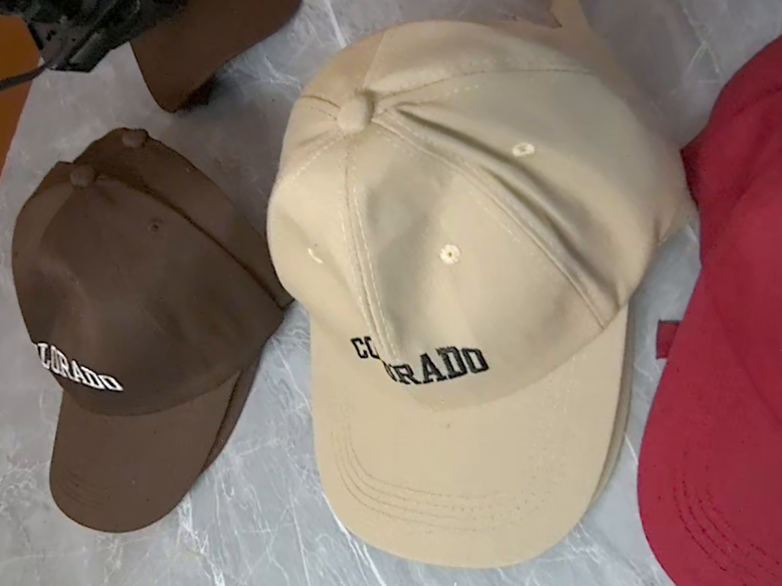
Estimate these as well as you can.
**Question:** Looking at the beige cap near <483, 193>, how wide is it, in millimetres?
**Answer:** 180mm

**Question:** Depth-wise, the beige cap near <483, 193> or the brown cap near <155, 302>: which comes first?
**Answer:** The beige cap

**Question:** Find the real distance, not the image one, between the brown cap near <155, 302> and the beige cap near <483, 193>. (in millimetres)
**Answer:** 203mm

